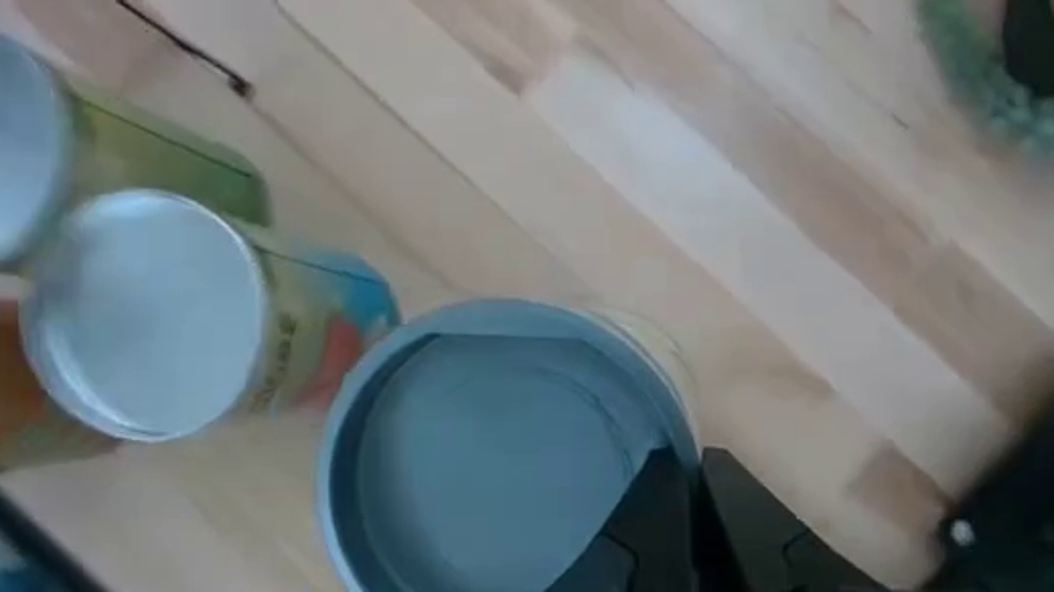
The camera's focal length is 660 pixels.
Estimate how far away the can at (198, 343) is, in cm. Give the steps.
Real span ≈ 6.4 cm
Endpoints: (166, 438), (240, 221)
Apparent span = sqrt((240 - 166)^2 + (438 - 221)^2) = 229 px
Distance = focal length * real span / apparent span = 660 * 6.4 / 229 = 18.4 cm
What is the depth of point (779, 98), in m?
0.306
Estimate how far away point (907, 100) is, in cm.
30.2
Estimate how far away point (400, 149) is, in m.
0.320
